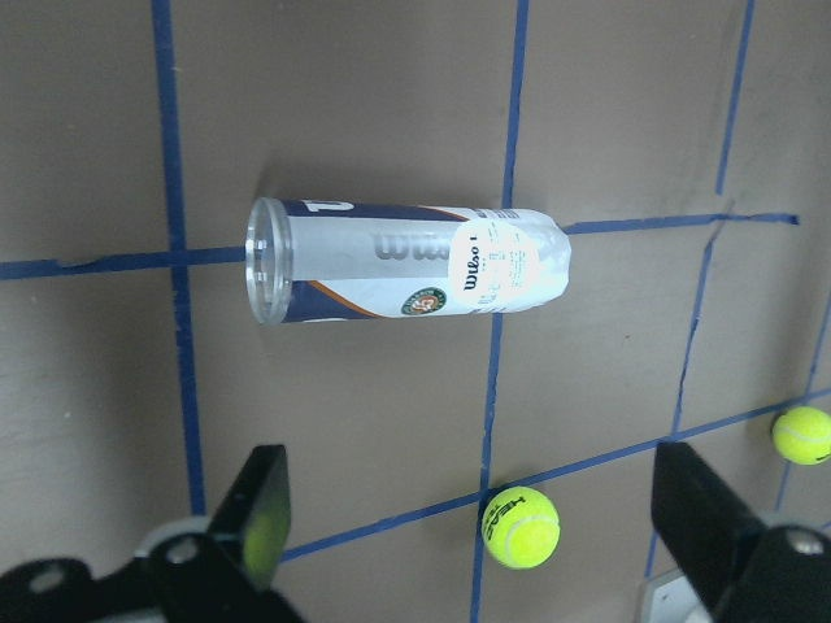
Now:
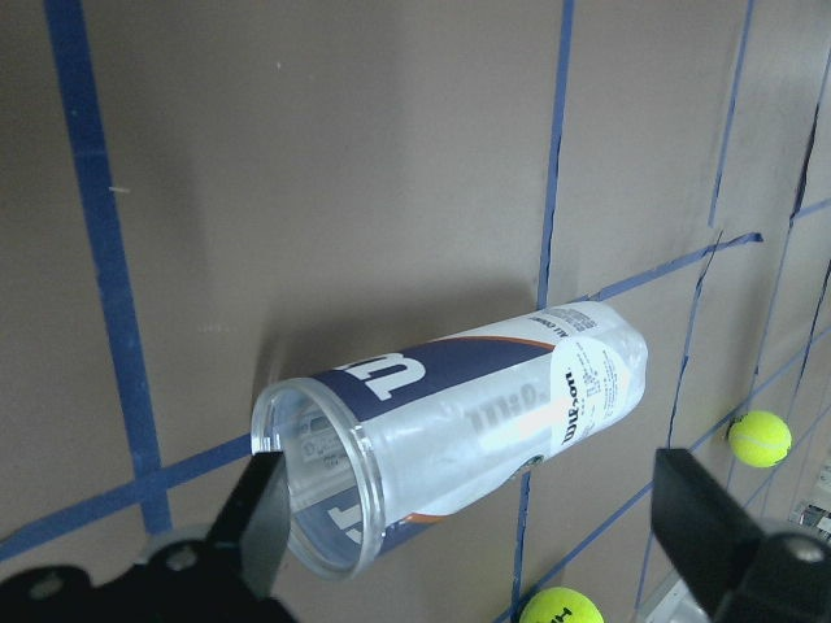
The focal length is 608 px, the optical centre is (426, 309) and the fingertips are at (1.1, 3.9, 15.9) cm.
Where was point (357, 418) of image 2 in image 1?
[287, 214]
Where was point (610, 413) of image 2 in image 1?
[518, 284]
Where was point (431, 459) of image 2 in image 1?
[333, 250]
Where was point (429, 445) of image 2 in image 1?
[334, 242]
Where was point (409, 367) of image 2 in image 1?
[342, 204]
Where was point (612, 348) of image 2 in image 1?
[526, 234]
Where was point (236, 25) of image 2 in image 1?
out of view
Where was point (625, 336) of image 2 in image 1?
[547, 232]
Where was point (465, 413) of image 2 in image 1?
[369, 234]
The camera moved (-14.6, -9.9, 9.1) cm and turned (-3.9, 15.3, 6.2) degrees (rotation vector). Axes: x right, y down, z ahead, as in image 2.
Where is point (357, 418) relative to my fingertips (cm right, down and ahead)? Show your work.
Match in image 1: (287, 214)
Lens distortion: small
With the camera's turn undone = (287, 214) rotated by (3.9, -15.3, -6.2) degrees = (84, 185)
Shift in x = 84 − 357 = -273 px
Pixels from centre = 84 − 426 = -342 px
Depth = (focal length × move right − pixels from centre × move ahead) ÷ shift = (608 × (-14.6) − (-342) × 9.1) ÷ (-273) = (-8876.8 − (-3112.2)) ÷ (-273) = -5764.6 ÷ (-273) = 21.1 cm
Right of the camera = (x − centre x) × depth ÷ focal length = (357 − 426) × 21.1 ÷ 608 = -2.4 cm
Down from the camera = (y − centre y) × depth ÷ focal length = (418 − 309) × 21.1 ÷ 608 = 3.8 cm
From the fingertips = (right, down, depth) − fingertips = (-2.4, 3.8, 21.1) − (1.1, 3.9, 15.9) = (-3.5, -0.1, 5.2) cm
If I closed now, would that point be between the fingertips? no
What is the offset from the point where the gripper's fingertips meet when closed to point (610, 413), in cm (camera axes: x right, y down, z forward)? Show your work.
Match in image 1: (518, 284)
Lens distortion: small
With the camera's turn undone = (518, 284) rotated by (3.9, -15.3, -6.2) degrees = (349, 241)
Shift in x = 349 − 610 = -261 px
Pixels from centre = 349 − 426 = -77 px
Depth = (focal length × move right − pixels from centre × move ahead) ÷ shift = (608 × (-14.6) − (-77) × 9.1) ÷ (-261) = (-8876.8 − (-700.7)) ÷ (-261) = -8176.1 ÷ (-261) = 31.3 cm
Right of the camera = (x − centre x) × depth ÷ focal length = (610 − 426) × 31.3 ÷ 608 = 9.5 cm
Down from the camera = (y − centre y) × depth ÷ focal length = (413 − 309) × 31.3 ÷ 608 = 5.4 cm
From the fingertips = (right, down, depth) − fingertips = (9.5, 5.4, 31.3) − (1.1, 3.9, 15.9) = (8.4, 1.5, 15.4) cm
If I closed now, would that point be between the fingertips? no
